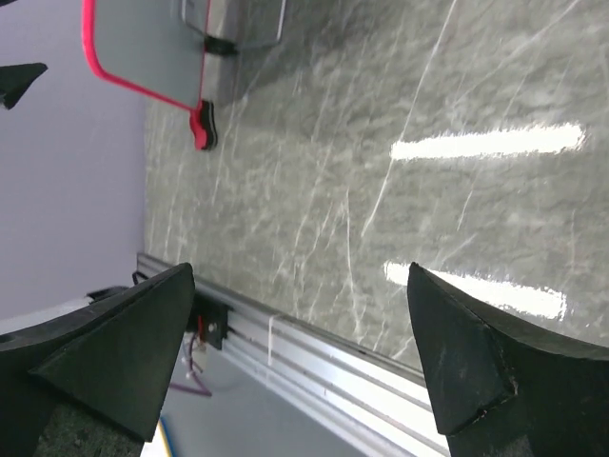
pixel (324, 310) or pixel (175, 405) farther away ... Pixel (175, 405).
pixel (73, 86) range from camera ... 0.710 meters.
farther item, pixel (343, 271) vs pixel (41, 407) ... Pixel (343, 271).
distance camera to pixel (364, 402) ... 0.350 meters.
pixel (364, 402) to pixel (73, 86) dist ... 0.759 meters.
